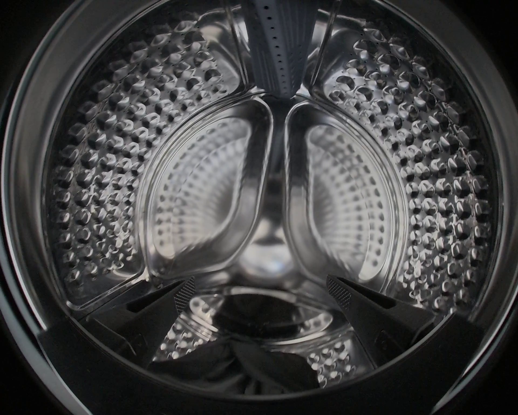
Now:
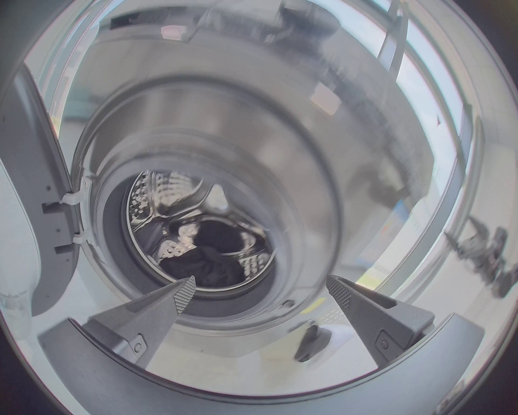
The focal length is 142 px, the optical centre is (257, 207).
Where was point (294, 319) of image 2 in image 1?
out of view
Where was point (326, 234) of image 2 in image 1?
out of view
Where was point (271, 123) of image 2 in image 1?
out of view
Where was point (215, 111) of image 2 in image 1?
out of view
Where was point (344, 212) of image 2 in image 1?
out of view
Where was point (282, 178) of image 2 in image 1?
out of view
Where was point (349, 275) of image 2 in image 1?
out of view
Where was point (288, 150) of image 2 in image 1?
out of view
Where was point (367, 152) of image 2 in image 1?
out of view
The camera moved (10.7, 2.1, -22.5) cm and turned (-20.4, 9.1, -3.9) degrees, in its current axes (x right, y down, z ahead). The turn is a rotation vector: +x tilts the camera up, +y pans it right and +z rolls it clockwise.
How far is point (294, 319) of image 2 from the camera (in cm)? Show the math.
Match in image 1: out of view, so can't triangulate
Estimated depth: about 26.3 cm
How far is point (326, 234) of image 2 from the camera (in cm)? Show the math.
Match in image 1: out of view, so can't triangulate
Estimated depth: about 16.1 cm
